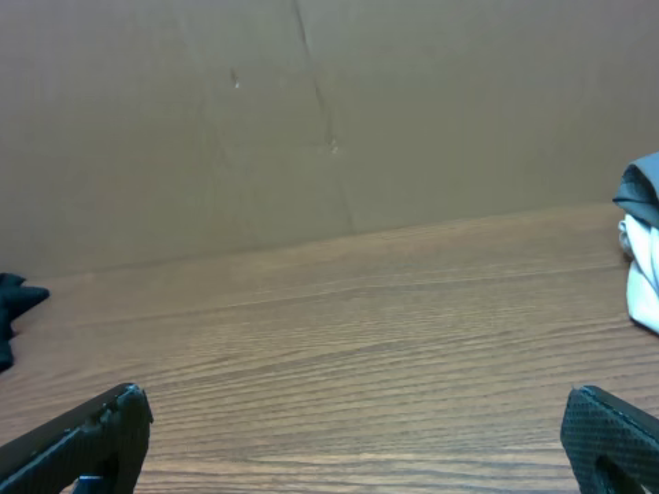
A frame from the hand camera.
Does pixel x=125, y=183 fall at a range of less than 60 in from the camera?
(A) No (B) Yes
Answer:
(B)
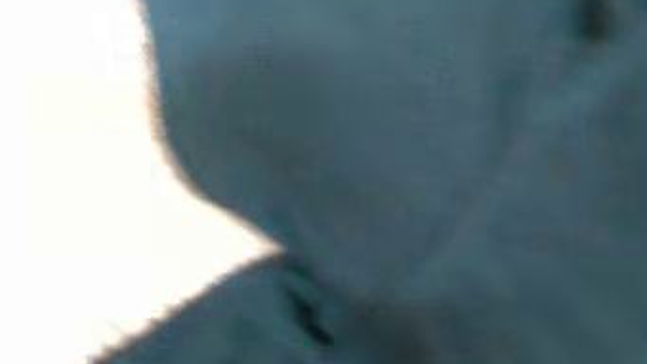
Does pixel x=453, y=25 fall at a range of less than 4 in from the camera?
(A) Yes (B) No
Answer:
(B)
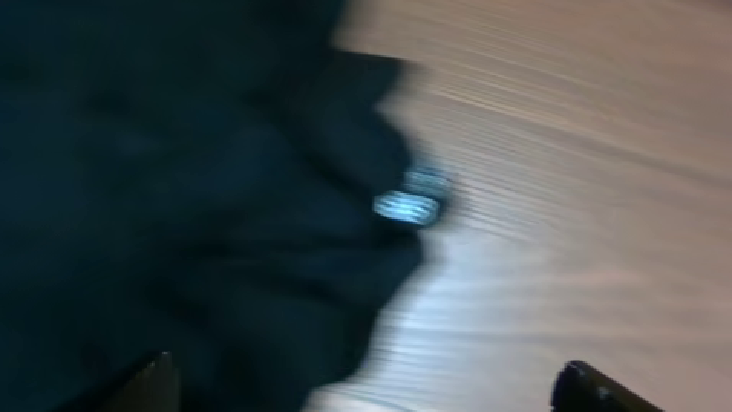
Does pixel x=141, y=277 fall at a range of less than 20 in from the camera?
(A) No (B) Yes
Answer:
(B)
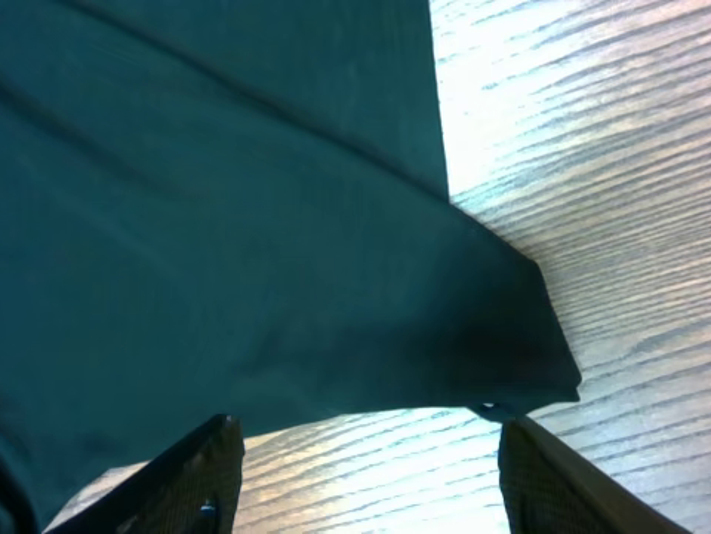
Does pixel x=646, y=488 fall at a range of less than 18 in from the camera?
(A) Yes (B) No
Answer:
(A)
